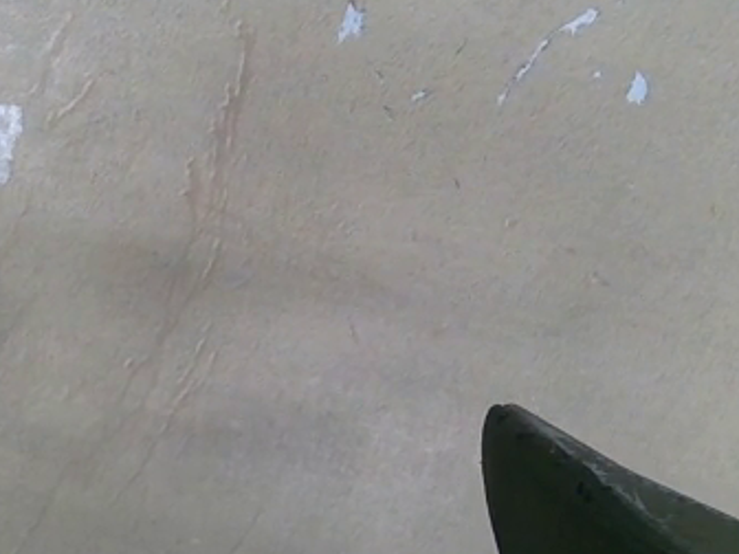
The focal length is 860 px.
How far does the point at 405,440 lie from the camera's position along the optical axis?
0.219 metres

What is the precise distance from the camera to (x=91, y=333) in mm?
195

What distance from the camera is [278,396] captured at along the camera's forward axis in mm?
209

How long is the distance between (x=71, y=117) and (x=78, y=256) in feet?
0.103

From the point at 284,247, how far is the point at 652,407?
0.106 m

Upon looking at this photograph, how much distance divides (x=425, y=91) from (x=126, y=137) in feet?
0.227

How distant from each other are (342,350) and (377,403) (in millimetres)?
17

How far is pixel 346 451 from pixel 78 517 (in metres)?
0.069

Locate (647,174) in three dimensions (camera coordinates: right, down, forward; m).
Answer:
(0.067, -0.025, 0.217)

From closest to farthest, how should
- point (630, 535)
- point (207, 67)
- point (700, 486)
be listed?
1. point (630, 535)
2. point (207, 67)
3. point (700, 486)

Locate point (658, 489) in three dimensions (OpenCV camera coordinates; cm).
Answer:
(3.5, 2.6, 10.8)

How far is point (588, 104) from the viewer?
0.688 ft

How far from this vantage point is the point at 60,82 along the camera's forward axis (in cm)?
18.2

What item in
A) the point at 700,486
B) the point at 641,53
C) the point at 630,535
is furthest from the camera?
the point at 700,486

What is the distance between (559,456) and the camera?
4.67 inches

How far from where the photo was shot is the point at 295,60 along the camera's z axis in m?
0.192

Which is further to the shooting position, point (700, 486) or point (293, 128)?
point (700, 486)

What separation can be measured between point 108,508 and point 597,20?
16.5cm

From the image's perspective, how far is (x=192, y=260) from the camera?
19.7 cm

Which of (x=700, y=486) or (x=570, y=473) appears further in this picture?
(x=700, y=486)

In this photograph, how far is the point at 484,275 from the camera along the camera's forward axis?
0.700 feet

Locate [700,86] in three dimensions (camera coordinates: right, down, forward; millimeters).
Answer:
(78, -46, 215)

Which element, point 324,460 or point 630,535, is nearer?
point 630,535
